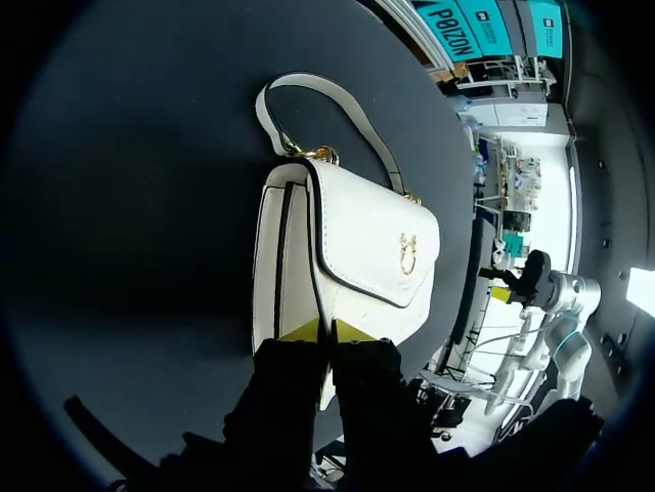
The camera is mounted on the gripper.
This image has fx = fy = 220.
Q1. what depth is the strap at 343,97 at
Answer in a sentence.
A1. The image puts the strap at 343,97 at a depth of 168 mm.

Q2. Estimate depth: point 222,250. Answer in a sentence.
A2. From the viewpoint of this photo, point 222,250 is 127 mm away.

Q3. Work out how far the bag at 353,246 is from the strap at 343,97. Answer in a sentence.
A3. Measured point to point, the bag at 353,246 and the strap at 343,97 are 150 mm apart.

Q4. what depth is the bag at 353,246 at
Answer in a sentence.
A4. The z-distance from the camera to the bag at 353,246 is 107 mm.

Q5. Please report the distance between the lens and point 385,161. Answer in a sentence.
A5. In this image, the depth of point 385,161 is roughly 223 mm.

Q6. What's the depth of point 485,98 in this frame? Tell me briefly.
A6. Point 485,98 has a depth from the camera of 2215 mm.

